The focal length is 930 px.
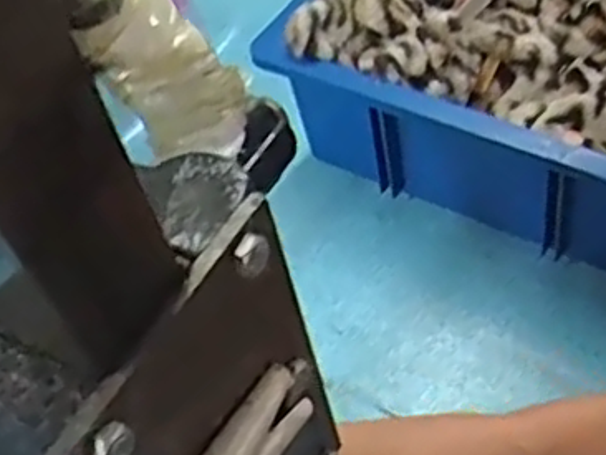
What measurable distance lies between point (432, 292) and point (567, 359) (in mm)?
103

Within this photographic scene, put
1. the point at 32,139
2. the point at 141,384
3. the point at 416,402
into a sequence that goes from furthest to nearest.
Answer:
1. the point at 416,402
2. the point at 141,384
3. the point at 32,139

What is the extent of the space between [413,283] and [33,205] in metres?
0.50

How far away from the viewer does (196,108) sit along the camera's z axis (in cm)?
29.9

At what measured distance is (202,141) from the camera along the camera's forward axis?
0.992 ft

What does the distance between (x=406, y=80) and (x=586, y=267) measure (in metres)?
0.17

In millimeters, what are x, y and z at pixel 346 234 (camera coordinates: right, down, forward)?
(32, 5, 679)

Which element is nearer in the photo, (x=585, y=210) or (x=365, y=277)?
(x=585, y=210)

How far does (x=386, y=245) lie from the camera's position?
66.6 centimetres

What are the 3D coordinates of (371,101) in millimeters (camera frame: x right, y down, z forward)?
(45, -81, 602)

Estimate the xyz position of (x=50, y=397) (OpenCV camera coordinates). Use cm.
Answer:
(-5.1, 3.5, 19.5)

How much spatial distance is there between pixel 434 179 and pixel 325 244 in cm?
9.4

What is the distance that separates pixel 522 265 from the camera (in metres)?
0.63

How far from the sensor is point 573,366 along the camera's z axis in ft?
1.91

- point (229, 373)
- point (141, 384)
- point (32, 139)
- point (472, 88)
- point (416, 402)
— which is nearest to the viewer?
point (32, 139)

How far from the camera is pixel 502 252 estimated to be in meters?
0.63

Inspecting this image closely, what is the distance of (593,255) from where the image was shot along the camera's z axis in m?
0.60

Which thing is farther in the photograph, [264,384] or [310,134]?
[310,134]

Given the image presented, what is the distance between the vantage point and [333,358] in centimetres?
60.2

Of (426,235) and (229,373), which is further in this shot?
(426,235)

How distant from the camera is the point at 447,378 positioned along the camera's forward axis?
58.3 cm

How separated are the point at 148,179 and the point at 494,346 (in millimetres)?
407

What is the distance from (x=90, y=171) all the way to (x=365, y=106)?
0.45 metres
